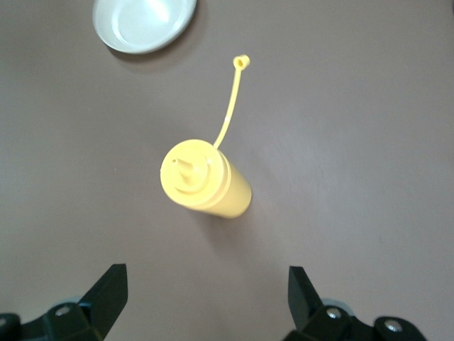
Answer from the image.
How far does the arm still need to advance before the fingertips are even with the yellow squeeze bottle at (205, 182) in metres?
0.077 meters
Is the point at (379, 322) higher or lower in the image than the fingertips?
lower
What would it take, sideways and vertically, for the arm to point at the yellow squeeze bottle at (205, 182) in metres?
0.008 meters to the left, then 0.042 meters up
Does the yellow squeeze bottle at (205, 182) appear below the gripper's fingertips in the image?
no
